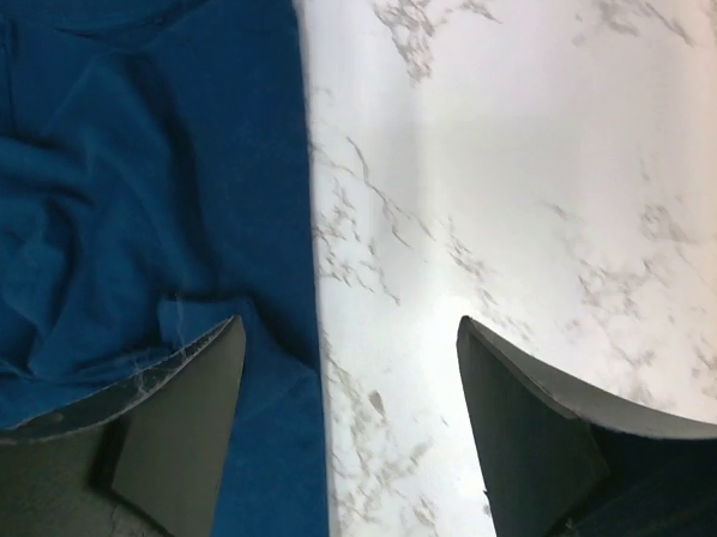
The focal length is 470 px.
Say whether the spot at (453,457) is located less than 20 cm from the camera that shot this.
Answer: No
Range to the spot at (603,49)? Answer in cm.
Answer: Approximately 25.0 cm
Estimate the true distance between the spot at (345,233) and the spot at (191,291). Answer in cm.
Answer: Approximately 9.2 cm
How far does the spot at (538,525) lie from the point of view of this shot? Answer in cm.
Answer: Approximately 8.4 cm
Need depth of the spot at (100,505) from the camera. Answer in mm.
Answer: Approximately 65 mm
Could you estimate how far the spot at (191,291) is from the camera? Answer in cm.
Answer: Approximately 25.8 cm
